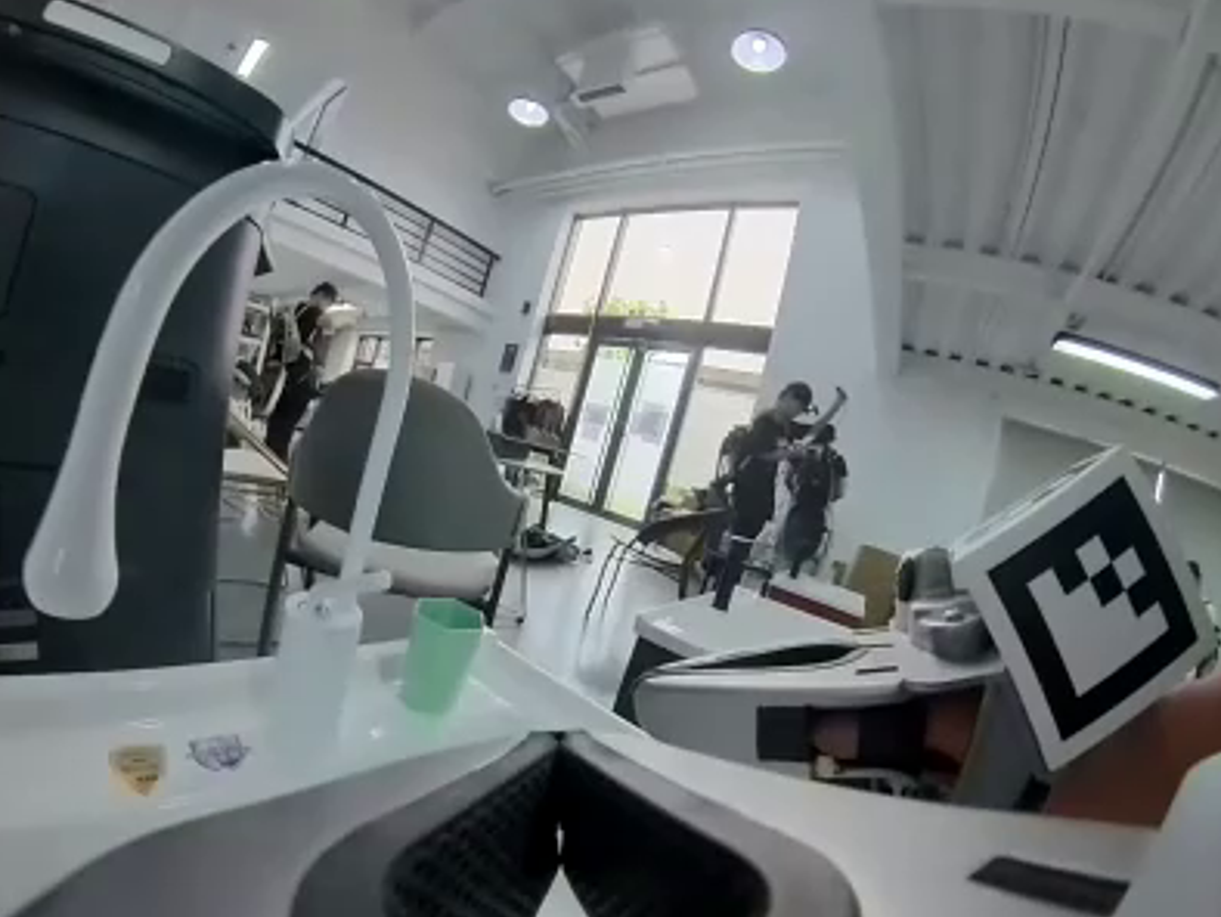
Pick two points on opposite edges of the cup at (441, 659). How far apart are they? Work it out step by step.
True size ~ 10.3 cm
Endpoints: (430, 713), (453, 601)
Size in the image = sqrt((453 - 430)**2 + (713 - 601)**2) = 114 px
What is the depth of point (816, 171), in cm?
388.6
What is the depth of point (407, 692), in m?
0.388
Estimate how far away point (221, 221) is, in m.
0.116
